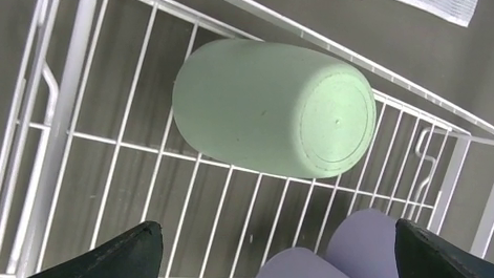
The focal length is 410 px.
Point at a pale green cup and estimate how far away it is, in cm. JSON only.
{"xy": [274, 123], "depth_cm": 17.8}
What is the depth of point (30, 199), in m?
0.243
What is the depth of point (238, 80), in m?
0.199
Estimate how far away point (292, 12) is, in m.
0.332
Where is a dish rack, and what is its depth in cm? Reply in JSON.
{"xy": [69, 93], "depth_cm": 13.1}
